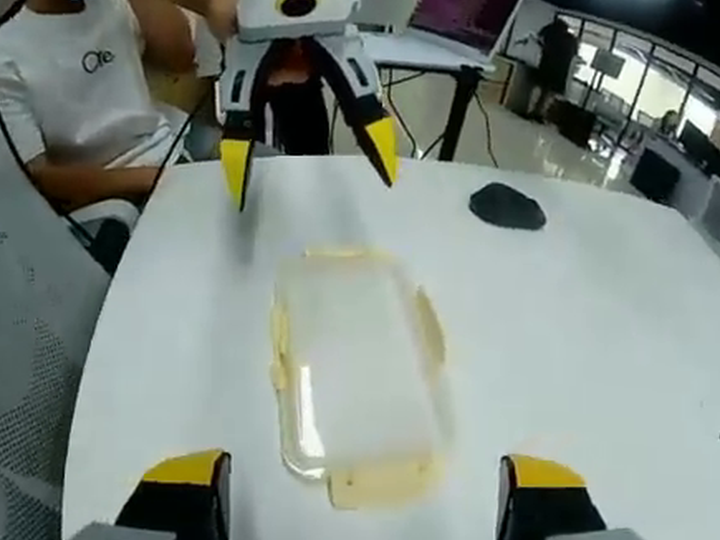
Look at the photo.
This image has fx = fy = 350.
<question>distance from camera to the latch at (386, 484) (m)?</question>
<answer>0.174 m</answer>
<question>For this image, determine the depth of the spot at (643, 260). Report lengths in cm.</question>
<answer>40.7 cm</answer>
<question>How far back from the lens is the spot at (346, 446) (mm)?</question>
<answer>190 mm</answer>
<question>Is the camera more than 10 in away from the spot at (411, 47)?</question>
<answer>yes</answer>
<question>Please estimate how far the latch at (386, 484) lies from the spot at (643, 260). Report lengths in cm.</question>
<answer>50.1 cm</answer>
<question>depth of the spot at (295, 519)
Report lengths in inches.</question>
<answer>6.0 in</answer>
